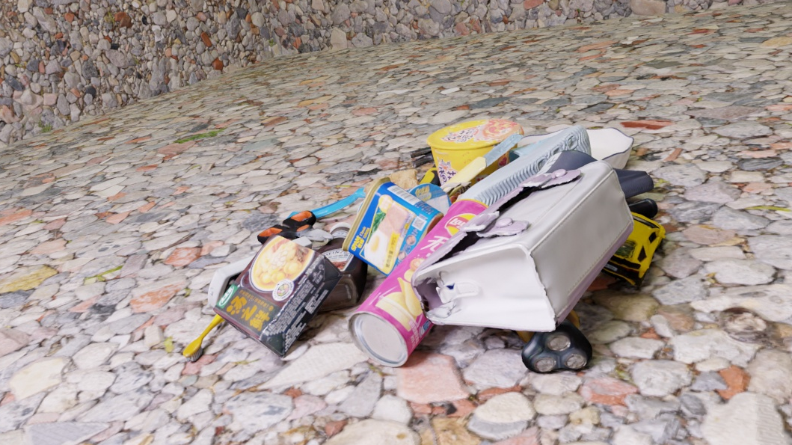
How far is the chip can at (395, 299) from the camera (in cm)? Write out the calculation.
Opposite edges: (485, 205), (366, 354)
Actual size across the view ≈ 20.0 cm
Apparent size = √((485 - 366)² + (354 - 205)²) = 191 px
Focal length ≈ 690 px
Distance = focal length · actual size / apparent size = 690 · 20.0 / 191 = 72.3 cm
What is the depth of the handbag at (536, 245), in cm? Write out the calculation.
Opposite edges: (435, 323), (612, 167)
Actual size across the view ≈ 22.7 cm
Apparent size = √((612 - 435)² + (323 - 167)²) = 236 px
Distance = focal length · actual size / apparent size = 690 · 22.7 / 236 = 66.4 cm
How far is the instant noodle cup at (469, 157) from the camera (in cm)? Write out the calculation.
Opposite edges: (434, 161), (523, 134)
Actual size across the view ≈ 13.9 cm
Apparent size = √((523 - 434)² + (161 - 134)²) = 93 px
Distance = focal length · actual size / apparent size = 690 · 13.9 / 93 = 103.1 cm
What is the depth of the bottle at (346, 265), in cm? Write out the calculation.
Opposite edges: (341, 223), (343, 308)
Actual size across the view ≈ 11.0 cm
Apparent size = √((343 - 341)² + (308 - 223)²) = 85 px
Distance = focal length · actual size / apparent size = 690 · 11.0 / 85 = 89.3 cm
